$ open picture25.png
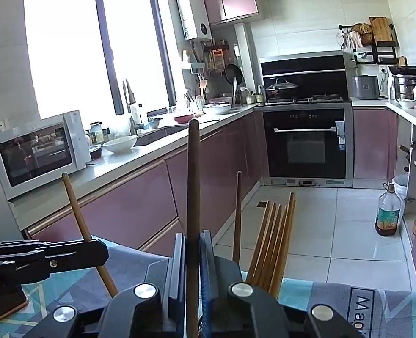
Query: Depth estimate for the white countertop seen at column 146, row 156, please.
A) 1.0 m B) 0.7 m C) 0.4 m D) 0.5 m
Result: A
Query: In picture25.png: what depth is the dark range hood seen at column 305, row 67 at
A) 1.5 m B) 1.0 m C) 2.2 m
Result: C
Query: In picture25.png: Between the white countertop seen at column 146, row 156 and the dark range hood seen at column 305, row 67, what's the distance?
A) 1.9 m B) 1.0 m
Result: A
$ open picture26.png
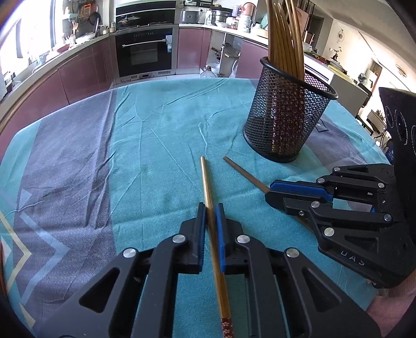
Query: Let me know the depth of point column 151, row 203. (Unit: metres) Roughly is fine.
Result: 0.1 m.
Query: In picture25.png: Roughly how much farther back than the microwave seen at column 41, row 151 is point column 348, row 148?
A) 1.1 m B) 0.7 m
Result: A
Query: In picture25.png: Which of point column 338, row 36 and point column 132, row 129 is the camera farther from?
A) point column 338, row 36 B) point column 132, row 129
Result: A
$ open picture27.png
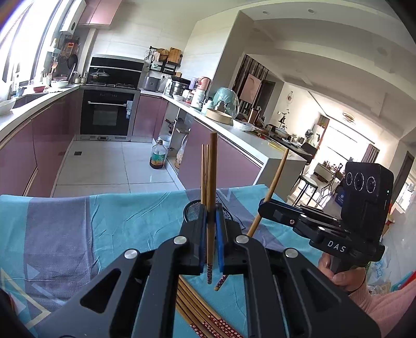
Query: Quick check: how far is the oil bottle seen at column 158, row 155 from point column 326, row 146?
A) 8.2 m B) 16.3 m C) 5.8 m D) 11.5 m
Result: C
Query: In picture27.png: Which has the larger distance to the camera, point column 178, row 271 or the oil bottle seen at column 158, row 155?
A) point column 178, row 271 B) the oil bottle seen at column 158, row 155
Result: B
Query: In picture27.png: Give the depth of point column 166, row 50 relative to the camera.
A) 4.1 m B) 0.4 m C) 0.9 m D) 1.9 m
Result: D
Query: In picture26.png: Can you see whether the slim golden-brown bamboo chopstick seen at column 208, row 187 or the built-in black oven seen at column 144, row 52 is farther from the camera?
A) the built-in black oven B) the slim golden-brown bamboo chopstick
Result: A
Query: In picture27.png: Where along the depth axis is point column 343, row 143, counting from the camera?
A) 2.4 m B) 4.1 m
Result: B
